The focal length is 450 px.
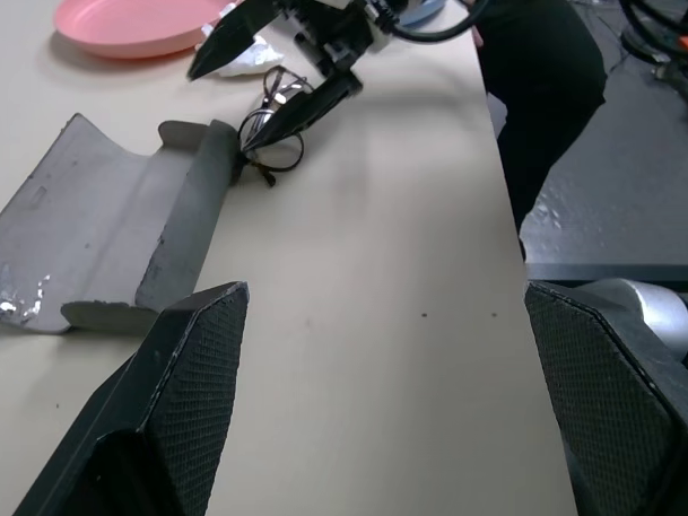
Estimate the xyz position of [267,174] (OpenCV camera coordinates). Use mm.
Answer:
(-52, -57, 303)

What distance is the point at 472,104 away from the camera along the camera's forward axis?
34.9 cm

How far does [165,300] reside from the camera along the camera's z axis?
0.735 ft

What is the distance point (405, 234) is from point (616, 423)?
20.5 centimetres

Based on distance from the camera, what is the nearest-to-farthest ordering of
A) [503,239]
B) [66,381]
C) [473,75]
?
[66,381], [503,239], [473,75]

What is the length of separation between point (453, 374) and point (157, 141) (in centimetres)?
27.4

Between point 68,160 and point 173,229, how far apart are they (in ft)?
0.335

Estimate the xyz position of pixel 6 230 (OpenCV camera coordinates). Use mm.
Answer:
(-182, -15, 239)

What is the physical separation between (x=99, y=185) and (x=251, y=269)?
0.403 ft

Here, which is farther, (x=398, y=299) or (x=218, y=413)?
(x=398, y=299)

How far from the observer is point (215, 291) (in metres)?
0.094

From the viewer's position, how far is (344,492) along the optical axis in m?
0.181

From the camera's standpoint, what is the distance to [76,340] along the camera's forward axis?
23.5 centimetres

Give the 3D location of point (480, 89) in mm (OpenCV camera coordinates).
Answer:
(111, -137, 362)

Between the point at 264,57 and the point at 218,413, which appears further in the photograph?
the point at 264,57

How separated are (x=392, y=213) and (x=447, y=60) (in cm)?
19.5

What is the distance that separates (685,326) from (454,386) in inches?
9.14

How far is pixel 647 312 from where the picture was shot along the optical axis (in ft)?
1.115

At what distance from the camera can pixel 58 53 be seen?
44.7cm

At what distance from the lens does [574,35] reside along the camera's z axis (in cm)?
77.5

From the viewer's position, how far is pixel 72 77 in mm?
415

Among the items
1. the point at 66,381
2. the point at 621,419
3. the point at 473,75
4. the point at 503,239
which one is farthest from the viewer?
the point at 473,75

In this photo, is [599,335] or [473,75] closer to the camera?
[599,335]
